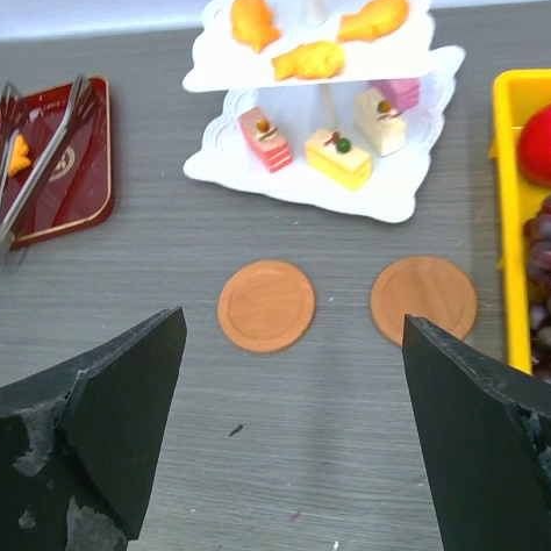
How much more must the gripper move forward for its fingers to be level with the yellow tray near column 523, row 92 in cm? Reply in plain English. 32.3 cm or so.
How far must the end effector move forward until its tips are level with the white three-tier stand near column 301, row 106 in cm? Reply in plain English. About 39.8 cm, forward only.
How far away along the pointing direction is the light orange-brown coaster near column 267, row 300 from the gripper fingertips in cm? Reply in plain English. Looks like 16.3 cm.
Left/right offset of the yellow tray with respect to the end effector in cm? Reply in plain English. Looks like 21.3 cm right.
How far across, left or right, is the white three-tier stand from the jaws in cm? Reply in plain English. It comes to 0.3 cm right.
What left-right shift would put the TCP in line with the light orange-brown coaster near column 267, row 300 in cm? Reply in plain English. 2.7 cm left or so.
